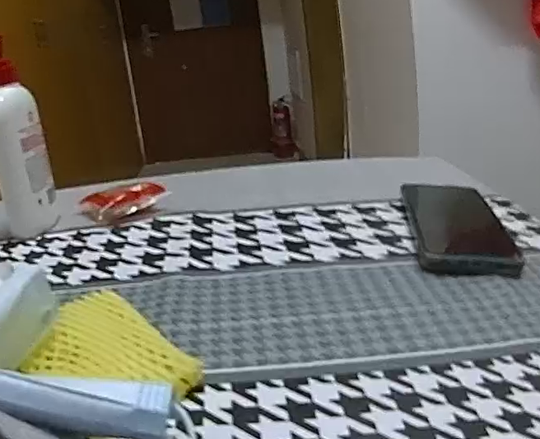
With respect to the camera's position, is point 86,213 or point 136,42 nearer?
point 86,213

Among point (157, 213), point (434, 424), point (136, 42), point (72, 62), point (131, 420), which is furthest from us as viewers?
point (136, 42)

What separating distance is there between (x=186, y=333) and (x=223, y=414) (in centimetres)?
7.2

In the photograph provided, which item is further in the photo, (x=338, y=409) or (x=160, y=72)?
(x=160, y=72)

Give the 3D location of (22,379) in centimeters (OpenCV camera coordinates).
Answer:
(-8.6, 5.5, 15.4)

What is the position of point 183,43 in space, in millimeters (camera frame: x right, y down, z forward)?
(-607, -1382, 3720)

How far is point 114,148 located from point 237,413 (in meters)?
3.077

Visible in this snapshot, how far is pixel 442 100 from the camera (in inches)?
52.66

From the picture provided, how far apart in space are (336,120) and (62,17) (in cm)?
158.2

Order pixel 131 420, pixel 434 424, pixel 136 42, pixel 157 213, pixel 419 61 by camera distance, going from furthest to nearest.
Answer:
pixel 136 42 → pixel 419 61 → pixel 157 213 → pixel 434 424 → pixel 131 420

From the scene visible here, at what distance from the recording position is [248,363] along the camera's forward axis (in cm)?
24.1

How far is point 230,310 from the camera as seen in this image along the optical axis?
0.291 metres

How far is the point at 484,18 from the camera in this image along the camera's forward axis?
126.2 centimetres

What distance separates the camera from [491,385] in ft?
0.709

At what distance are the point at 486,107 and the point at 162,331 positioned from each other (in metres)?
1.342

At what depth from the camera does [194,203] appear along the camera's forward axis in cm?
48.8

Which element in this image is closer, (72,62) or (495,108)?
(495,108)

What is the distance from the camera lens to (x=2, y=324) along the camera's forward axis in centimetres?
19.0

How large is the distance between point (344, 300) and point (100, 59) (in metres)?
3.018

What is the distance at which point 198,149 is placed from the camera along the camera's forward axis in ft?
13.140

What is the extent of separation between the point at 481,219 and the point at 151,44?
3.726 meters

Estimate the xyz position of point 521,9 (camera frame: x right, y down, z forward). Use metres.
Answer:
(0.756, -0.633, 1.255)

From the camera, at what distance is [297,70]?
334.5cm
